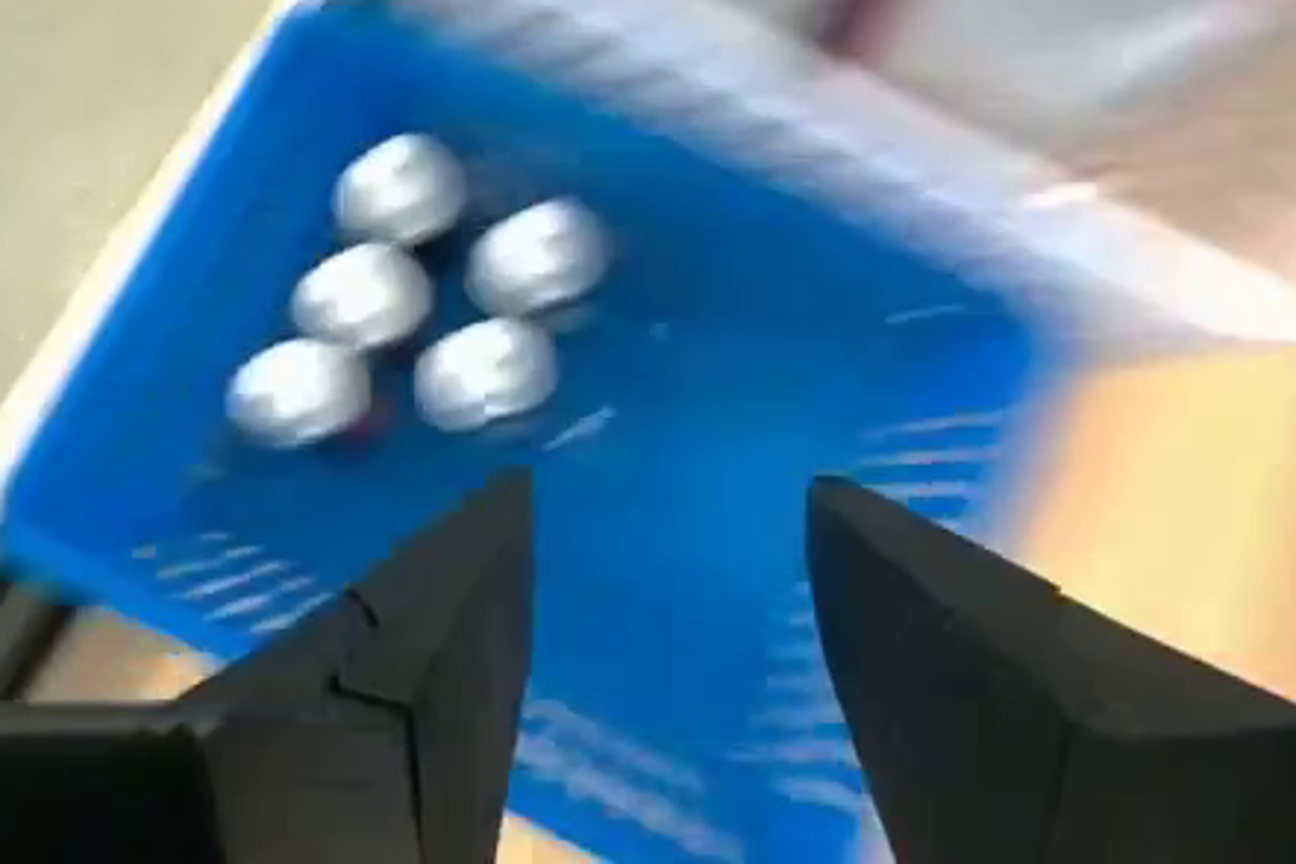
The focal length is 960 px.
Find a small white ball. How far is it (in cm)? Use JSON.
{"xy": [301, 383], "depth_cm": 17.1}
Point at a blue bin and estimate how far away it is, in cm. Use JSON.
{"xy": [786, 354], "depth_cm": 21.1}
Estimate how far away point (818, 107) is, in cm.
14.0
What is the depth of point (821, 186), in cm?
16.6
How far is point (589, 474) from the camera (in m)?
0.21
